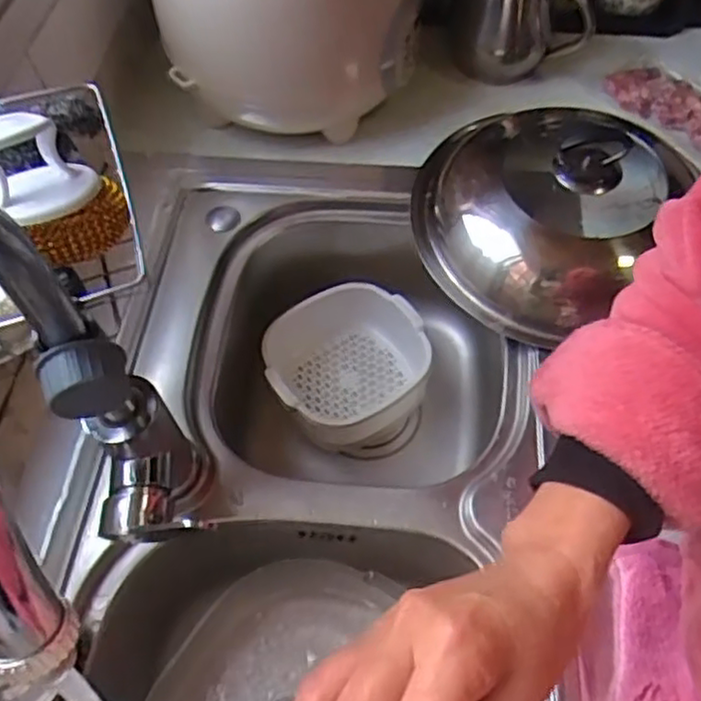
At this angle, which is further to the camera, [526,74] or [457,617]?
[526,74]

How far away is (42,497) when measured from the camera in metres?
0.548

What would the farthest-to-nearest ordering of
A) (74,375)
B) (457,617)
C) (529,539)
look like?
(74,375) → (529,539) → (457,617)

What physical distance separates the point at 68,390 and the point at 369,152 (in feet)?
1.471

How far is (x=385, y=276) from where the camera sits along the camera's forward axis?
762 millimetres

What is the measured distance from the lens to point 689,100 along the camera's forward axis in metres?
0.706

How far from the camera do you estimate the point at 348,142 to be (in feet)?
2.369

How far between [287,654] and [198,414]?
22.2cm

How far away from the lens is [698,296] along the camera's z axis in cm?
33.2

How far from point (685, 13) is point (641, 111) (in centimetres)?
17.6

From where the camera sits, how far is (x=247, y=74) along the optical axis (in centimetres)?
69.4

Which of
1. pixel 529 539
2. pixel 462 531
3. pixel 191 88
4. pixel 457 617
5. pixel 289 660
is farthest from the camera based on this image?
pixel 191 88

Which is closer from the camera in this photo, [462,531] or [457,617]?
[457,617]

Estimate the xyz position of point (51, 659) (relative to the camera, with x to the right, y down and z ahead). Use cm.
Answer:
(-8.8, 9.1, 21.8)

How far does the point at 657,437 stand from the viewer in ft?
1.024

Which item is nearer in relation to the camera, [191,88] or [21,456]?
[21,456]

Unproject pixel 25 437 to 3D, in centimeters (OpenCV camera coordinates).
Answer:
(-25.1, 6.7, 57.2)

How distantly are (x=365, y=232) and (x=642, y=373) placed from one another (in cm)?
43.1

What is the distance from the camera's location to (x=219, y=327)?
24.79 inches

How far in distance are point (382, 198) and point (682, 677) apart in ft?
1.586

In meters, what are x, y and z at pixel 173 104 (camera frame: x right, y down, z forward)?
(-0.181, -0.256, 0.733)

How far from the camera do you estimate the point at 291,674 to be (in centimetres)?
60.8

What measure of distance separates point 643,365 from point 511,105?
492 mm
